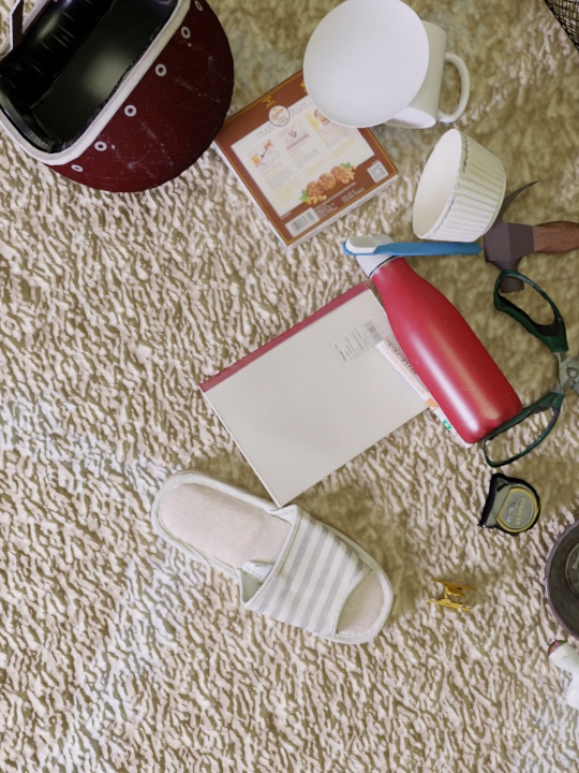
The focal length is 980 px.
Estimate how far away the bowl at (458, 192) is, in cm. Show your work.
Opposite edges: (456, 128), (456, 242)
Physical span across the view ≈ 11.7 cm
Span in pixels = 242 - 128 = 114 px
Depth = focal length · physical span / span in pixels = 980 · 11.7 / 114 = 100.6 cm
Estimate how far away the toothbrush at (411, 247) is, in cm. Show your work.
Opposite edges: (341, 246), (480, 246)
Physical span across the view ≈ 14.3 cm
Span in pixels = 480 - 341 = 139 px
Depth = focal length · physical span / span in pixels = 980 · 14.3 / 139 = 100.8 cm
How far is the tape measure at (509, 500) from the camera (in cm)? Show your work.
Opposite edges: (486, 498), (540, 513)
Physical span across the view ≈ 6.0 cm
Span in pixels = √((540 - 486)² + (513 - 498)²) = 56 px
Depth = focal length · physical span / span in pixels = 980 · 6.0 / 56 = 105.0 cm
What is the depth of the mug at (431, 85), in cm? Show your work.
Opposite edges: (438, 25), (400, 128)
Physical span across the view ≈ 11.4 cm
Span in pixels = √((438 - 400)² + (128 - 25)²) = 110 px
Depth = focal length · physical span / span in pixels = 980 · 11.4 / 110 = 101.6 cm
